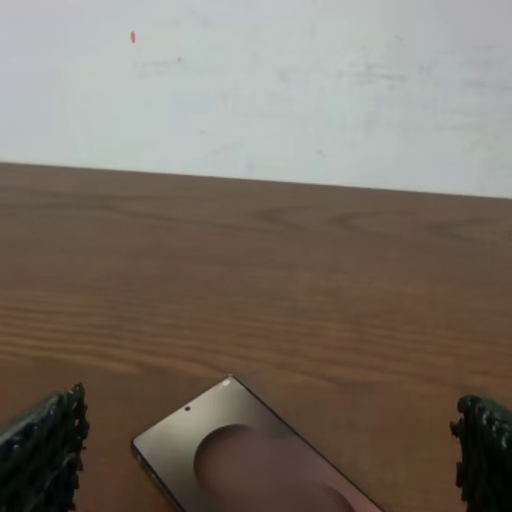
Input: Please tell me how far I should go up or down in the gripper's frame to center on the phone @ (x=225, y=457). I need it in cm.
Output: You'd move 14.2 centimeters down.
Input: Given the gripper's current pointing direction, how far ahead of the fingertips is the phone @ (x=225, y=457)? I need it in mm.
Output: 111 millimeters from the fingertips.
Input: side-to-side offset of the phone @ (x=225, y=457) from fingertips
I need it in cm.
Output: Should be 3.2 centimeters left.
